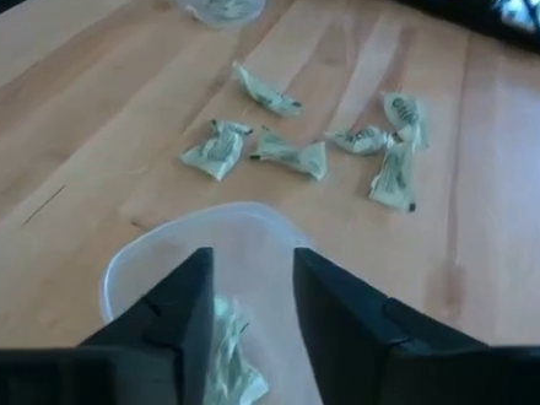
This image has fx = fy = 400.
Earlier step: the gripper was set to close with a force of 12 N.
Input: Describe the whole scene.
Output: A black gripper reaches over a translucent plastic container that has pale green wrapped pieces inside. More of the small twisted wrapped pieces lie on the light wooden tabletop beyond it. Another clear container is partly visible at the top edge, and a dark object sits in the top right corner.
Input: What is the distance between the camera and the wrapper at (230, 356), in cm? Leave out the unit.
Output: 16.7
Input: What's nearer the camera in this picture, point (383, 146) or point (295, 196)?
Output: point (295, 196)
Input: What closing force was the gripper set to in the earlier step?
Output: The gripper was set to close with a force of 12 N.
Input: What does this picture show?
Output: A black two-fingered gripper is held over a clear plastic container on a wooden table, with pale green wrapped pieces scattered nearby.
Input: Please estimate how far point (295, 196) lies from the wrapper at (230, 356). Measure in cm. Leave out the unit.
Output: 11.5
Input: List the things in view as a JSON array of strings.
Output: ["black gripper fingers", "translucent plastic container", "pale green wrapped pieces", "wooden tabletop", "second clear container", "dark object in the top right corner"]
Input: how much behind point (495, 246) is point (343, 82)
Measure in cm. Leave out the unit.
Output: 7.4
